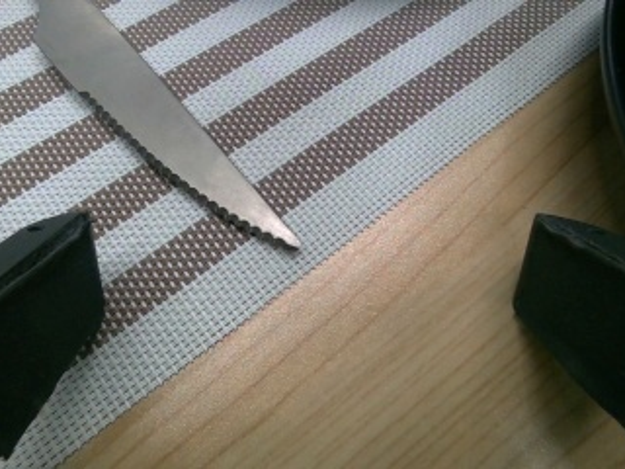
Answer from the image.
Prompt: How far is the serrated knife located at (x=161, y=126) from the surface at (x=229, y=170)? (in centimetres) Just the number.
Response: 2.3

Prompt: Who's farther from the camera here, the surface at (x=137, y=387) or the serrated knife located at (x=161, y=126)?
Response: serrated knife located at (x=161, y=126)

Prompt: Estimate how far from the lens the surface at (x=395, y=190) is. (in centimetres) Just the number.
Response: 10.9

